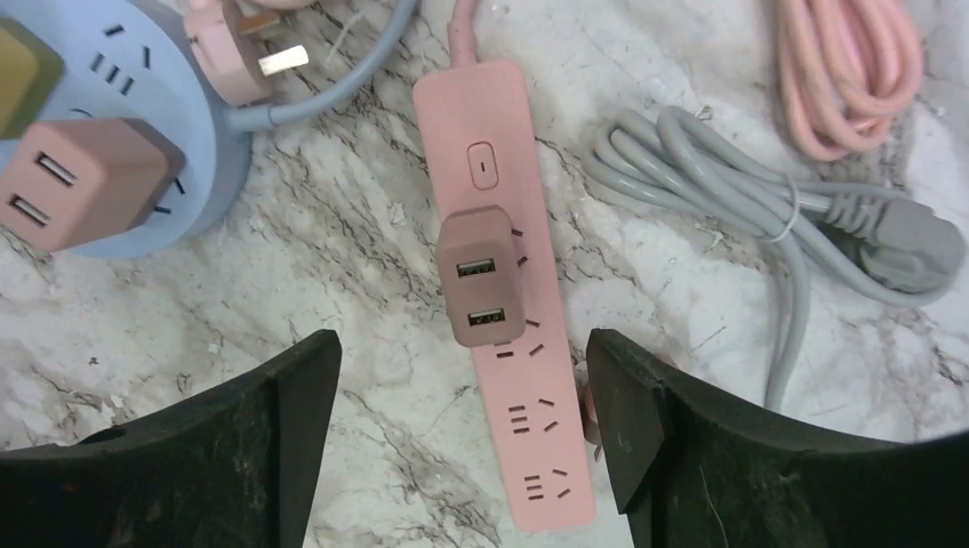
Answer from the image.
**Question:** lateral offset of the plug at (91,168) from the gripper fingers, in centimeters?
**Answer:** 11.7 centimeters to the left, approximately.

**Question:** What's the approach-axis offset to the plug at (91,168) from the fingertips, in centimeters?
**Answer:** Close to 4.5 centimeters.

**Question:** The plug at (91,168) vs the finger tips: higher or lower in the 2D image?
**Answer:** The plug at (91,168) is higher in the 2D image.

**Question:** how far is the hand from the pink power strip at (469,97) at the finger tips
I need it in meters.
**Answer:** Something like 0.096 meters.

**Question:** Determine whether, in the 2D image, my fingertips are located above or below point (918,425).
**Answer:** The fingertips appear above point (918,425) in the 2D image.

